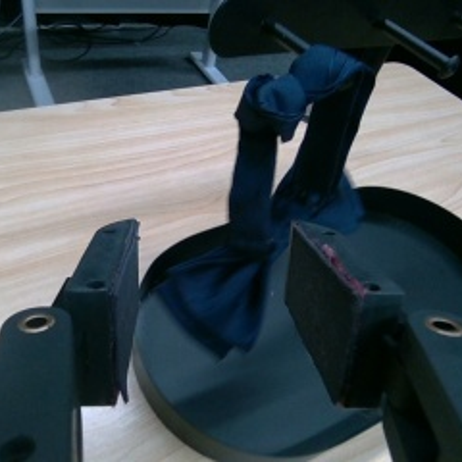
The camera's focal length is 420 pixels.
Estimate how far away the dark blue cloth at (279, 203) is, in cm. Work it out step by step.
Physical span: about 13.7 cm
Endpoints: (214, 351), (346, 55)
Span in the image = sqrt((346 - 214)^2 + (351 - 55)^2) = 324 px
Distance = focal length * physical span / span in the image = 420 * 13.7 / 324 = 17.8 cm
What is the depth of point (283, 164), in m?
0.41
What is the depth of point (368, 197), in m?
0.36
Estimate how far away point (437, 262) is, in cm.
34.9
